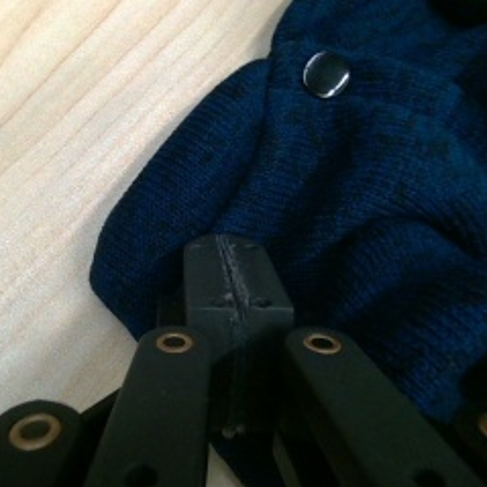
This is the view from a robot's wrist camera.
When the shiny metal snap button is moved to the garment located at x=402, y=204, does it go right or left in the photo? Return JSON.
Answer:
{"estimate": "right"}
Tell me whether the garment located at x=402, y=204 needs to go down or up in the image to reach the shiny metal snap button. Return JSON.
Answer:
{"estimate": "up"}
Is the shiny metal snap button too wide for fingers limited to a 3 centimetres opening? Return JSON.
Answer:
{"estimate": false}
